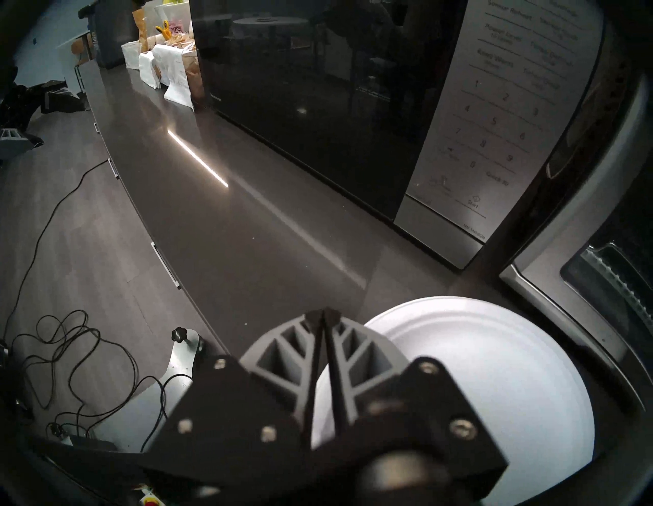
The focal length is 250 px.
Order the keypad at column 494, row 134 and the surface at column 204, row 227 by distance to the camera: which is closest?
The keypad at column 494, row 134.
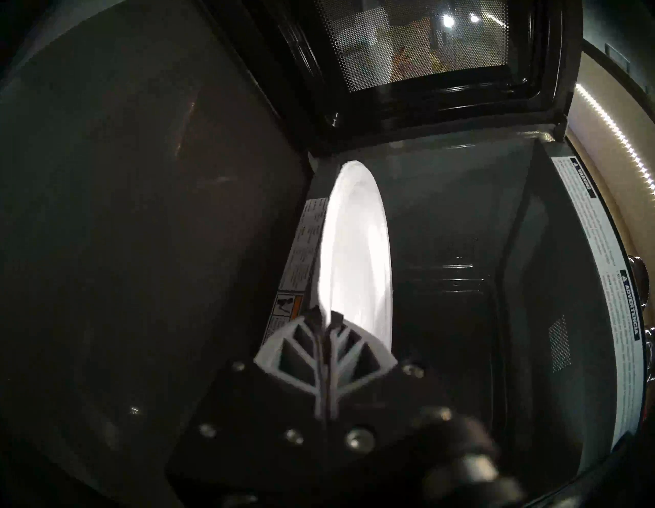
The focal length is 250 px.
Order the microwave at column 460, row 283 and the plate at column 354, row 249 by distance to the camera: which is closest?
The plate.
